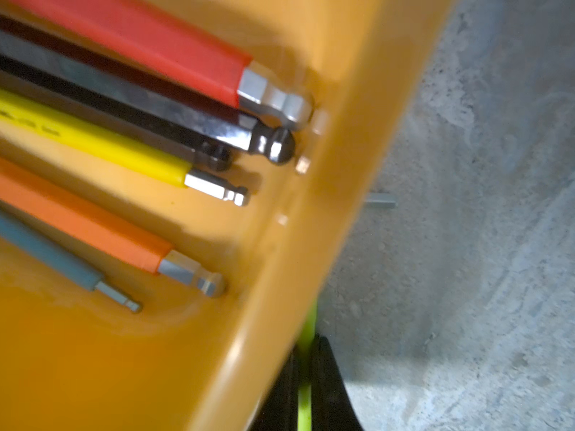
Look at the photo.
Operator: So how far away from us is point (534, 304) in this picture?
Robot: 8.8cm
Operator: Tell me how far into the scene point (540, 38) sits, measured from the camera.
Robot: 7.2cm
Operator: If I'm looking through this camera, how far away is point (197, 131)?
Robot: 7.2cm
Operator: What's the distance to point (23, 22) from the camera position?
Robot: 7.3cm
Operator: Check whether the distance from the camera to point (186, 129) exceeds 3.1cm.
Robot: yep
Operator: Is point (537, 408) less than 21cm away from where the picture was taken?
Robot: yep
